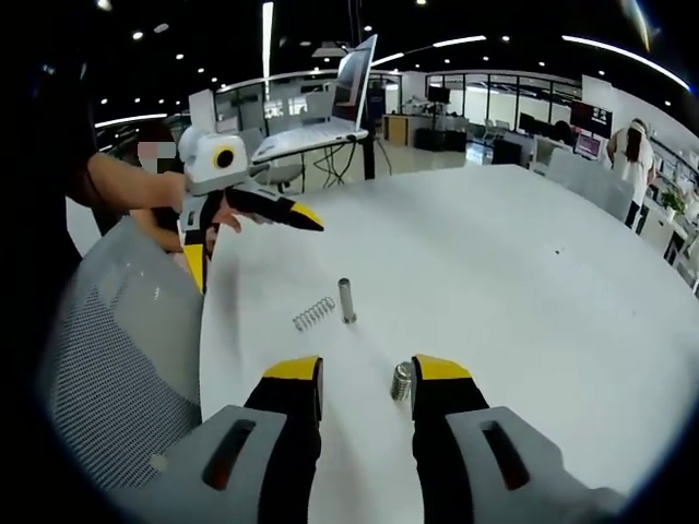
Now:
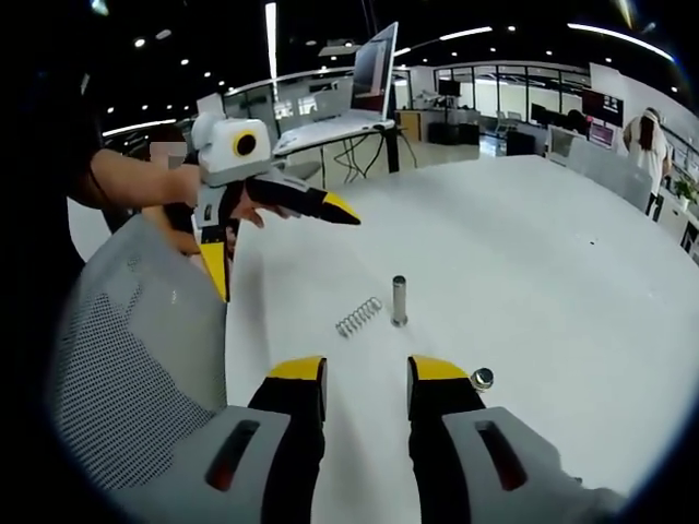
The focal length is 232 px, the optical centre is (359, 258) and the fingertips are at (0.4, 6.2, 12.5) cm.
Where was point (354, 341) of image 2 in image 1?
[308, 335]
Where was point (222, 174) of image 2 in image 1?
[204, 184]
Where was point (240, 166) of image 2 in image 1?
[220, 177]
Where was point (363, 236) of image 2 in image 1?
[329, 240]
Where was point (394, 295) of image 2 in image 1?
[341, 295]
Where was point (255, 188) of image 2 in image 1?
[233, 196]
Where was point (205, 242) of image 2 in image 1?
[188, 244]
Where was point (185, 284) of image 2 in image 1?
[167, 281]
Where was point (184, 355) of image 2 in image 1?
[164, 346]
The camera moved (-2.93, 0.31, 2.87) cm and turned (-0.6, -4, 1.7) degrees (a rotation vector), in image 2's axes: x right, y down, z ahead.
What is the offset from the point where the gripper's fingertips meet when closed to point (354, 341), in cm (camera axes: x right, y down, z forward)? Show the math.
Match in image 1: (308, 335)
Lens distortion: too large to triangulate
Estimated depth ≈ 21.5 cm
Right of the camera ≈ -0.5 cm
Down from the camera ≈ 8.0 cm
Offset = (right, down, depth) − fingertips = (-0.5, 8.0, 21.5) − (0.4, 6.2, 12.5) = (-0.9, 1.8, 9.0) cm
If I closed now, would that point be between the fingertips? no
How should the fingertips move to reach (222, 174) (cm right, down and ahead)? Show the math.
Match in image 1: (204, 184)
Lens distortion: significant, but it mostly cancels in the depth
Without the rotation = (204, 184) rotated by (0.6, 4, -1.7) degrees = (224, 189)
Parallax in y = 189 − 174 = 15 px
Pixels from centre = 189 − 258 = -69 px
Depth = (focal length × move down − pixels from centre × move ahead) / parallax = (232 × 0.31 − (-69) × 2.87) / 15 = (71.92 − (-198.03)) / 15 = 269.95 / 15 = 18.0 cm
Right of the camera ≈ -12.9 cm
Down from the camera ≈ -7.9 cm
Offset = (right, down, depth) − fingertips = (-12.9, -7.9, 18.0) − (0.4, 6.2, 12.5) = (-13.3, -14.1, 5.5) cm
If I closed now, would that point be between the fingertips? no
